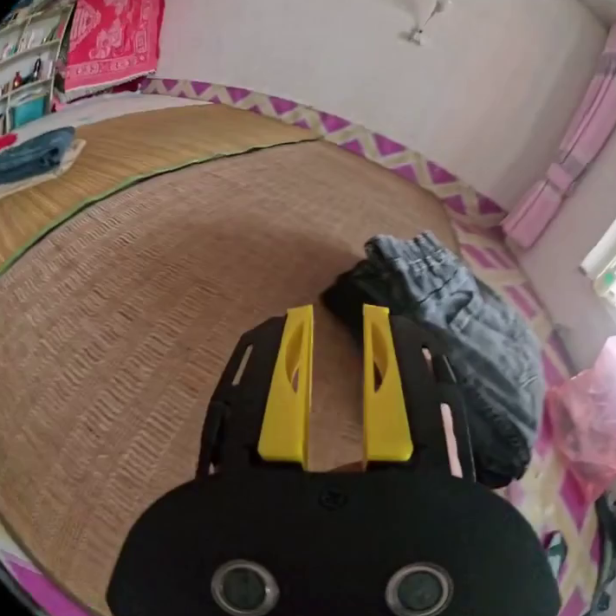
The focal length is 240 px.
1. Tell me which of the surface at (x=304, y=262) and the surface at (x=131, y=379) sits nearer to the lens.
The surface at (x=131, y=379).
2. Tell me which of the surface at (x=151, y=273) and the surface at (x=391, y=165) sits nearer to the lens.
The surface at (x=151, y=273).
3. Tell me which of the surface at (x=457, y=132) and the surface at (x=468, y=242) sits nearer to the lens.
The surface at (x=468, y=242).
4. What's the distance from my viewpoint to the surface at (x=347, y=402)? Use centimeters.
Approximately 31.6 centimeters.
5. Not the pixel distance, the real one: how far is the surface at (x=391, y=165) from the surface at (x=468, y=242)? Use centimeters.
Approximately 79.7 centimeters.
